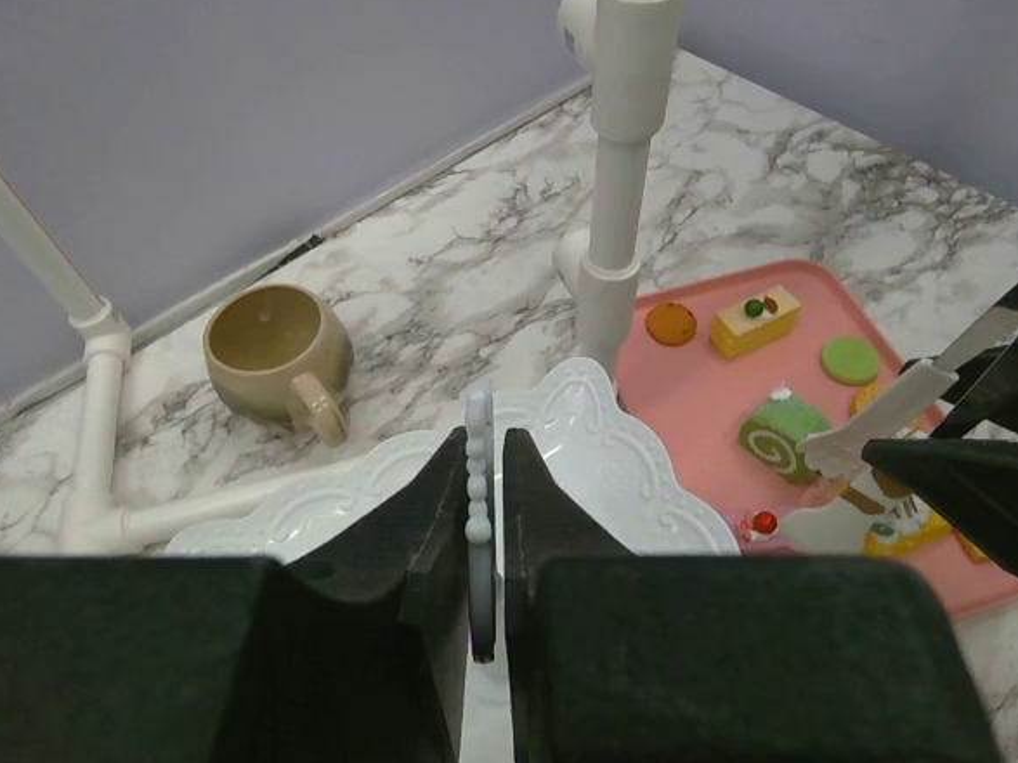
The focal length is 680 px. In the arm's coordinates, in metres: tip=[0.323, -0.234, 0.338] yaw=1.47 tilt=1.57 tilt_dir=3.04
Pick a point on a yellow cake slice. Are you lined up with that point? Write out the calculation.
Yellow cake slice: pixel (762, 318)
Spot straight below the gripper: (533, 737)
Error right in the image ≈ 0.183 m
Error up in the image ≈ 0.280 m
Image right, in the arm's axes = (cos(yaw), sin(yaw)) = (cos(1.47), sin(1.47)) = (0.101, 0.995)
Image up, in the arm's axes = (-sin(yaw), cos(yaw)) = (-0.995, 0.101)
Move = error right × image right + error up × image up = 0.183 × (0.101, 0.995) + 0.280 × (-0.995, 0.101) = (-0.260, 0.210) m
Target = tip + move = (0.323, -0.234) + (-0.260, 0.210) = (0.063, -0.024) m
Length of the move = √((-0.260)² + 0.210²) = 0.334 m
Lined up (within 0.02 m)? 0.334 ≥ 0.02, so no
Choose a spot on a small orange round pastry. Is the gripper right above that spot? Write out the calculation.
Small orange round pastry: pixel (673, 323)
Spot straight below the gripper: (533, 737)
Error right in the image ≈ 0.120 m
Error up in the image ≈ 0.302 m
Image right, in the arm's axes = (cos(yaw), sin(yaw)) = (cos(1.47), sin(1.47)) = (0.101, 0.995)
Image up, in the arm's axes = (-sin(yaw), cos(yaw)) = (-0.995, 0.101)
Move = error right × image right + error up × image up = 0.120 × (0.101, 0.995) + 0.302 × (-0.995, 0.101) = (-0.288, 0.150) m
Target = tip + move = (0.323, -0.234) + (-0.288, 0.150) = (0.035, -0.084) m
Length of the move = √((-0.288)² + 0.150²) = 0.325 m
Lined up (within 0.02 m)? 0.325 ≥ 0.02, so no
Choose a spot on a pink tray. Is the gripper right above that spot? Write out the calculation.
Pink tray: pixel (692, 392)
Spot straight below the gripper: (533, 737)
Error right in the image ≈ 0.127 m
Error up in the image ≈ 0.237 m
Image right, in the arm's axes = (cos(yaw), sin(yaw)) = (cos(1.47), sin(1.47)) = (0.101, 0.995)
Image up, in the arm's axes = (-sin(yaw), cos(yaw)) = (-0.995, 0.101)
Move = error right × image right + error up × image up = 0.127 × (0.101, 0.995) + 0.237 × (-0.995, 0.101) = (-0.223, 0.150) m
Target = tip + move = (0.323, -0.234) + (-0.223, 0.150) = (0.100, -0.084) m
Length of the move = √((-0.223)² + 0.150²) = 0.269 m
Lined up (within 0.02 m)? 0.269 ≥ 0.02, so no
